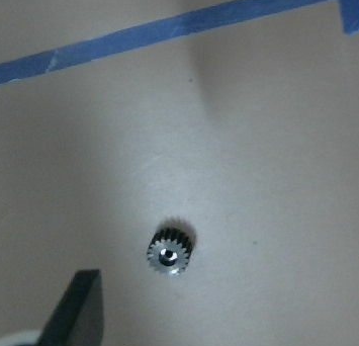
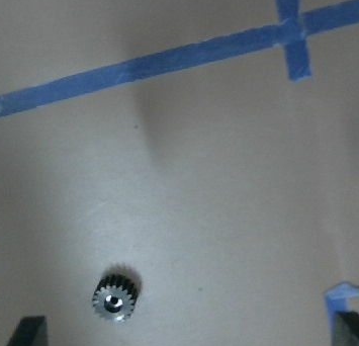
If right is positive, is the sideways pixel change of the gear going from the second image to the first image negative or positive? positive
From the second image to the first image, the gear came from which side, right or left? left
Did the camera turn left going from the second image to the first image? yes
